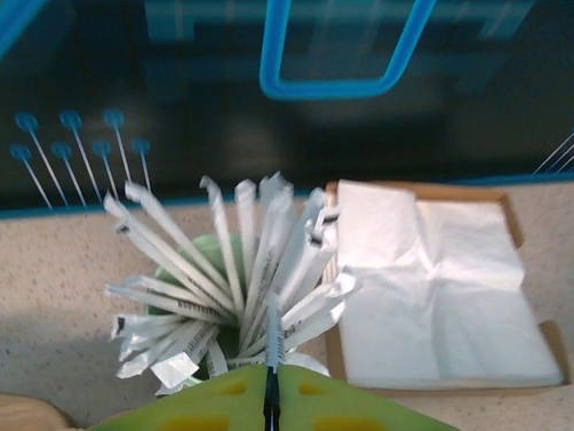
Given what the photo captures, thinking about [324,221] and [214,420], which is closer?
[214,420]

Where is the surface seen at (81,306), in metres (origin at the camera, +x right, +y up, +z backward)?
(-0.201, -0.090, -0.424)

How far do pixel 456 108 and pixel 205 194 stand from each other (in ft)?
0.949

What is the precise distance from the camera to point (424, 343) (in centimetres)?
41.1

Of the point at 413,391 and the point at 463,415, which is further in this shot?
the point at 463,415

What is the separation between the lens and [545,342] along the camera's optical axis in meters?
0.432

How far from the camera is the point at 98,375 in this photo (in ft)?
1.297

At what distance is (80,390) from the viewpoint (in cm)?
38.6

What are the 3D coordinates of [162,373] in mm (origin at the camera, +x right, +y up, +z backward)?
(-62, -78, -216)

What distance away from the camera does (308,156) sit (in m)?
0.495

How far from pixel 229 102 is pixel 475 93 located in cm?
24.6

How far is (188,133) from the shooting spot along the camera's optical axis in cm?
42.8

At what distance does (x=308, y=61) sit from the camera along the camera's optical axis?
0.380m

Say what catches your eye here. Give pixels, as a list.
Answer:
- straw [269, 321]

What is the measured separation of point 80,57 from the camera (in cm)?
33.5

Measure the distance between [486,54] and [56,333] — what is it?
475mm

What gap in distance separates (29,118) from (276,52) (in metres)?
0.220

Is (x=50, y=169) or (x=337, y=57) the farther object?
(x=50, y=169)
